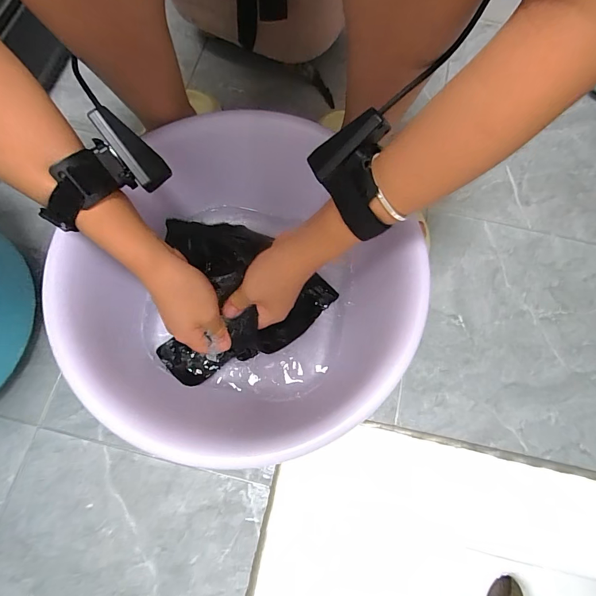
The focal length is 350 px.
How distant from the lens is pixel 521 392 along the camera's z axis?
1.426ft

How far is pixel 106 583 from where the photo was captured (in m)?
0.364

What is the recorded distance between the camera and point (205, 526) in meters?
0.383

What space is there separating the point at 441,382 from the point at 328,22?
19.06 inches

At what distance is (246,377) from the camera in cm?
42.1

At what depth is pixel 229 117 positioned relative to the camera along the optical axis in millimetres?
400

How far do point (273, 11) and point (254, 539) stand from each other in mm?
582

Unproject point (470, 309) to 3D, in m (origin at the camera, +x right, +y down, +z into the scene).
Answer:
(0.227, 0.015, 0.465)

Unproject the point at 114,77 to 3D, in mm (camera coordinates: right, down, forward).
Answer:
(-163, -196, 315)

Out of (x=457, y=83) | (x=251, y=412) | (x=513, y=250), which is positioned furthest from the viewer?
(x=513, y=250)

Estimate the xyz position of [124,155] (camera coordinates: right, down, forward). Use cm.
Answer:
(-14.4, -11.8, 29.4)

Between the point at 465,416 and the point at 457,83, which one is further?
the point at 465,416

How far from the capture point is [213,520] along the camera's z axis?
15.14 inches

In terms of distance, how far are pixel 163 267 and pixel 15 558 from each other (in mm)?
355

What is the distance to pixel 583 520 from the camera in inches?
16.70

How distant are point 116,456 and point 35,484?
87 mm

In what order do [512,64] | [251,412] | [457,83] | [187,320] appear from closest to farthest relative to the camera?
1. [512,64]
2. [457,83]
3. [187,320]
4. [251,412]

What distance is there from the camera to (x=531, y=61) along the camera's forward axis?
0.637ft

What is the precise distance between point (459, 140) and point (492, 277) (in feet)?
1.026

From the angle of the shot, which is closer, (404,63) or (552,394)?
(404,63)

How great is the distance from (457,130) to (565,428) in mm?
398

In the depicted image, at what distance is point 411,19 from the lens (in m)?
0.234

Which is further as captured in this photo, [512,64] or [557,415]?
[557,415]
